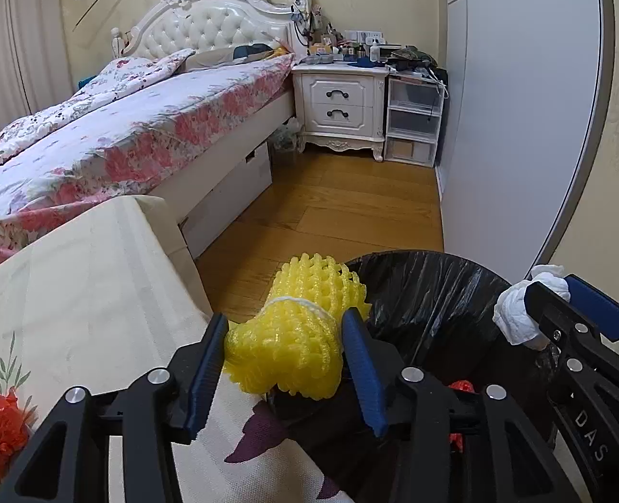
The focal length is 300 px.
farther from lens, the point at (404, 122) or the point at (477, 146)	The point at (404, 122).
estimated depth of the point at (496, 289)	269 mm.
the point at (311, 228) ↔ the point at (477, 146) distance	741 mm.
depth reading for the point at (238, 154)	1170 mm.
the point at (151, 131) vs the point at (49, 112) nearer	The point at (151, 131).
camera range to the point at (311, 228)	1250 mm.
